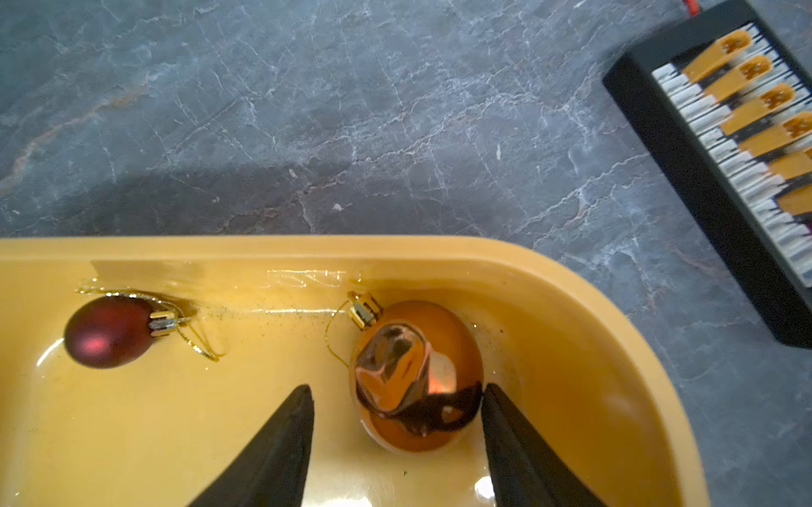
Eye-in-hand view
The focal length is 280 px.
If I tell the robot to shift its gripper rightward in the camera frame, will that help it reach the small red ball at (108, 331)?
[A] no
[B] yes

A

Suppose a coordinate system puts the small red ball at (108, 331) at a lower x than the shiny orange-gold ball at (418, 373). Toward which image side, right or left, does x increase?
[A] left
[B] right

B

